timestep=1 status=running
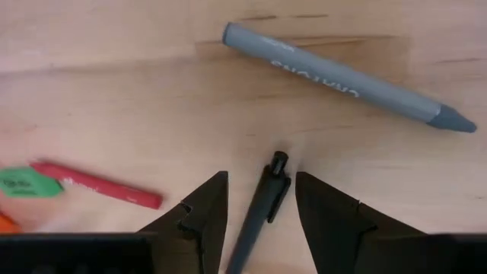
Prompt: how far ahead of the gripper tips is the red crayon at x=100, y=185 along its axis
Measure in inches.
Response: 1 inch

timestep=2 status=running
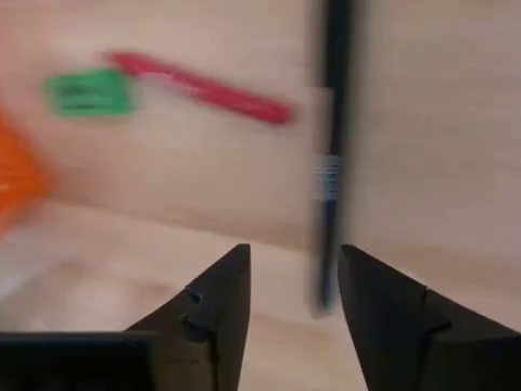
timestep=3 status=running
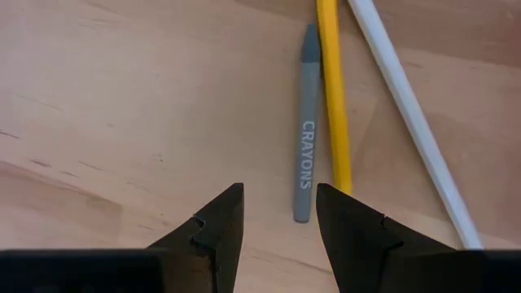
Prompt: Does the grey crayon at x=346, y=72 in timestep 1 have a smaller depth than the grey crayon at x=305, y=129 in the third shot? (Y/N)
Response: Y

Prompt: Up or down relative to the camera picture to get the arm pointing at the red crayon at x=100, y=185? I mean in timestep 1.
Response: Down

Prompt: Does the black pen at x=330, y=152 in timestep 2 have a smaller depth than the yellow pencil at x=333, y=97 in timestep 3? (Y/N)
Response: N

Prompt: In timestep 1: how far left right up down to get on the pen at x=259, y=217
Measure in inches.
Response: Left: 0 inches, then down: 1 inch

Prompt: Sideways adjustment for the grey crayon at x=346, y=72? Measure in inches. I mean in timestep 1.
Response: Right: 1 inch

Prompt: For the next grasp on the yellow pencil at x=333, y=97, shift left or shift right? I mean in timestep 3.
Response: Right

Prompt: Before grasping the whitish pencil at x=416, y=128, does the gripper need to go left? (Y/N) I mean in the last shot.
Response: N

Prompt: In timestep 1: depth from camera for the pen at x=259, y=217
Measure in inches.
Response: 5 inches

